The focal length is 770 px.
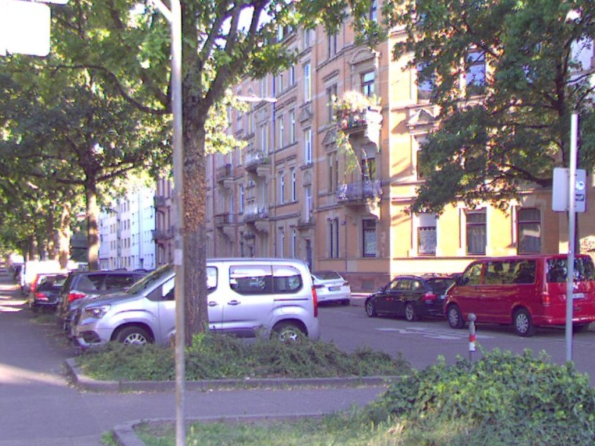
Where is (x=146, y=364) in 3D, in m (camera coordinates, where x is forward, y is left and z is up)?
(9.77, 1.92, -1.74)

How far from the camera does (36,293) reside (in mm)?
24369

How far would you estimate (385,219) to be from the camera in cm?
3932

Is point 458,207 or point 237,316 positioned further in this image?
point 458,207

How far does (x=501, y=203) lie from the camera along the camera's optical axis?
105ft

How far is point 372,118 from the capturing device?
39281 millimetres

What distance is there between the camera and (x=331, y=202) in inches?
1724

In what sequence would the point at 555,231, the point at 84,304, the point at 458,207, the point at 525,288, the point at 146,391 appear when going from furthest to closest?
the point at 458,207 > the point at 555,231 > the point at 525,288 > the point at 84,304 > the point at 146,391

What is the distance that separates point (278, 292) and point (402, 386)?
6867 millimetres

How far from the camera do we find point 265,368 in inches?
406

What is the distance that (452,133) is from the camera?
24.3 metres

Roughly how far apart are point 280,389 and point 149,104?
15.2ft

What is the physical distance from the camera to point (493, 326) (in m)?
20.6

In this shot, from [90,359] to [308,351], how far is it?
298 centimetres

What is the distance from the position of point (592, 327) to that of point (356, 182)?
2134 cm

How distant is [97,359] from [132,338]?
3.25 ft

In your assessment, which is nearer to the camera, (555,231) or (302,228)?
(555,231)

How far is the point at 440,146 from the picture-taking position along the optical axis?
2770 centimetres

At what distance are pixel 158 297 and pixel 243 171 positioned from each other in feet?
156

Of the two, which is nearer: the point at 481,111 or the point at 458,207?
the point at 481,111

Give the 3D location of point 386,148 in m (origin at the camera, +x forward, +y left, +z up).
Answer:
(39.34, -4.48, 3.58)

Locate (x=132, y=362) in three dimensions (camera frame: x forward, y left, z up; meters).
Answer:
(9.74, 2.10, -1.71)

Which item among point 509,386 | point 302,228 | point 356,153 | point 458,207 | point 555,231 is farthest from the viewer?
point 302,228
